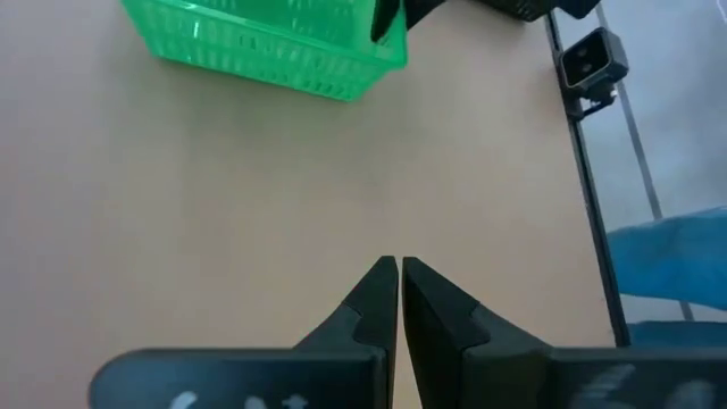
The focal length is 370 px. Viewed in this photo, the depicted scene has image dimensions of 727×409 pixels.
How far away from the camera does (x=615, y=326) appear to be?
1.020 feet

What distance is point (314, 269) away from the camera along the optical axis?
0.224 meters

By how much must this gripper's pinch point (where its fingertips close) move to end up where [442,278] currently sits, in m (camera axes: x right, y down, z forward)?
(0.008, -0.002, -0.022)

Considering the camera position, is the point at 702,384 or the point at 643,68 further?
the point at 643,68

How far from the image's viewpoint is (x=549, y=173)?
1.094 ft

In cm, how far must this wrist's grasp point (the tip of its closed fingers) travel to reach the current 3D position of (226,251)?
13.3

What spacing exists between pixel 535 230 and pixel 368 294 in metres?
0.269

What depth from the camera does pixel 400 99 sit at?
290 millimetres

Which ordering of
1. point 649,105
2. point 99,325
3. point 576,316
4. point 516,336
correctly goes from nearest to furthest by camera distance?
point 516,336 < point 99,325 < point 576,316 < point 649,105

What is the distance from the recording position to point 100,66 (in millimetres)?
209

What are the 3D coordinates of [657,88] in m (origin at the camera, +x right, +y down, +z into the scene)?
(1.802, -0.747, 2.255)

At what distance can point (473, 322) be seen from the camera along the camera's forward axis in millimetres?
66

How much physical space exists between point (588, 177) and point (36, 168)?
16.40 inches

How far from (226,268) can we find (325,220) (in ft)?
0.216

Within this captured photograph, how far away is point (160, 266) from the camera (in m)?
0.193

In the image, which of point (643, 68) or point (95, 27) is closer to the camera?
point (95, 27)

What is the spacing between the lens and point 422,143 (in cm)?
28.6

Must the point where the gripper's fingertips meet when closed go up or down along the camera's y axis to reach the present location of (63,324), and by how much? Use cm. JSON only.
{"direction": "down", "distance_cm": 3.5}

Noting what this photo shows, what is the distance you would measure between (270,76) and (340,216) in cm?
9.8

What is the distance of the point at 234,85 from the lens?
23.9cm

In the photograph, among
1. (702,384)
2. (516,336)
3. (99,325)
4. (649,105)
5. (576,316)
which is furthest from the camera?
(649,105)

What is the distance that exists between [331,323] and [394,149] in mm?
219

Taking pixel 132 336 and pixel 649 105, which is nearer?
pixel 132 336

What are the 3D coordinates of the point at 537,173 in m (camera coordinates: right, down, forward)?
(0.153, -0.032, 0.328)

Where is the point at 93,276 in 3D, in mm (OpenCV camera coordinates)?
(-135, 34, 180)

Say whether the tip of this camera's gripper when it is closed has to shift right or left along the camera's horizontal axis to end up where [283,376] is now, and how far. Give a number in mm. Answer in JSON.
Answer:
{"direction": "left", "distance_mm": 18}

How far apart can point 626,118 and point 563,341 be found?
2231 millimetres
